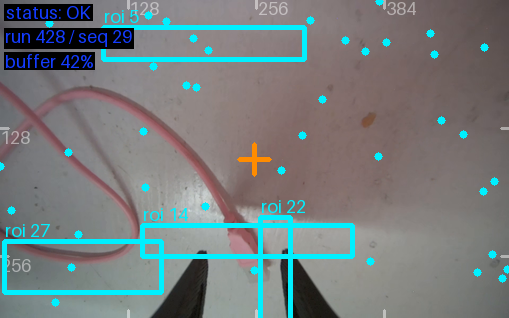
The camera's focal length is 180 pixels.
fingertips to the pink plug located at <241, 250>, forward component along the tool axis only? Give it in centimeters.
2.0 cm
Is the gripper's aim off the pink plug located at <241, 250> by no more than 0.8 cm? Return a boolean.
false
